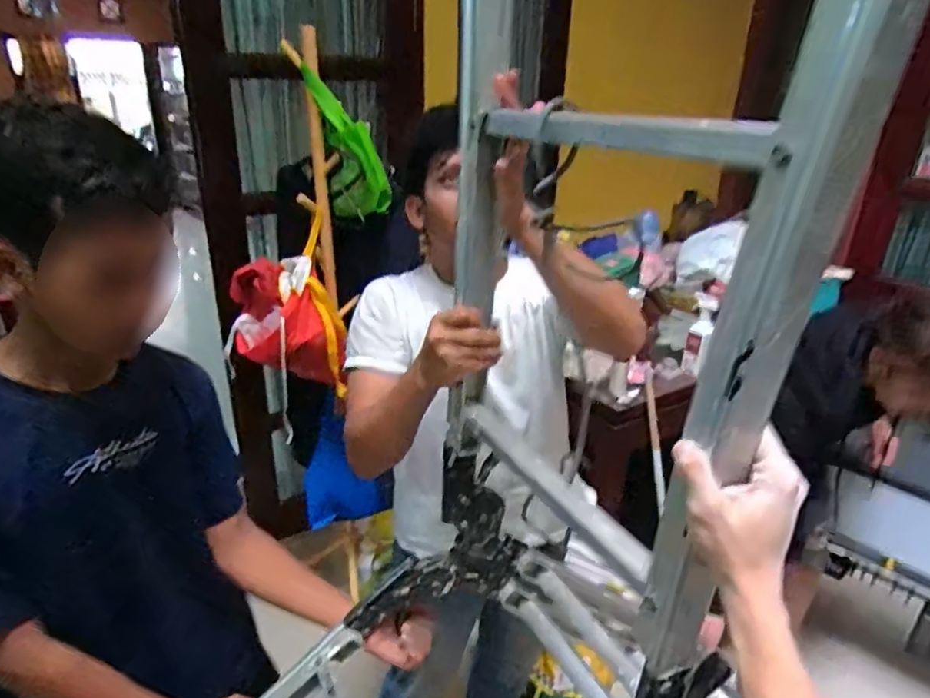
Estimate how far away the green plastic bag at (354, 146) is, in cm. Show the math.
Edges: (305, 61), (342, 219)
Physical span: about 38.8 cm
Span in the image = sqrt((342 - 305)^2 + (219 - 61)^2) = 162 px
Focal length: about 610 px
Distance from the camera = focal length * physical span / span in the image = 610 * 38.8 / 162 = 146.1 cm
